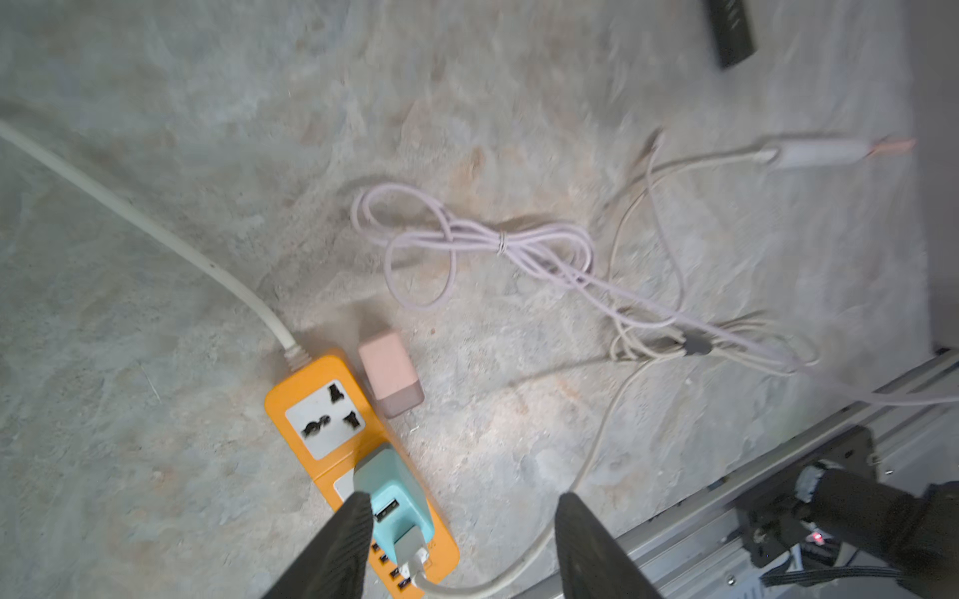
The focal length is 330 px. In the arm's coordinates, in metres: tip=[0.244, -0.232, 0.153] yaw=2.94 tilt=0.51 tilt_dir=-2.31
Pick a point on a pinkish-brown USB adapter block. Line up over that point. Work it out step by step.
Pinkish-brown USB adapter block: at (391, 373)
Where the gripper would land: (416, 398)
Gap right in the image ≈ -0.014 m
Gap up in the image ≈ 0.014 m
Image right, in the arm's axes = (cos(yaw), sin(yaw)) = (cos(2.94), sin(2.94)) = (-0.980, 0.200)
Image up, in the arm's axes = (-sin(yaw), cos(yaw)) = (-0.200, -0.980)
Move = gap right × image right + gap up × image up = -0.014 × (-0.980, 0.200) + 0.014 × (-0.200, -0.980) = (0.011, -0.017) m
Goal = tip + move = (0.244, -0.232) + (0.011, -0.017) = (0.255, -0.249) m
Length of the move = √(0.011² + (-0.017)²) = 0.02025 m
Lined up already (within 0.02 m)? 0.02025 ≥ 0.02, so no
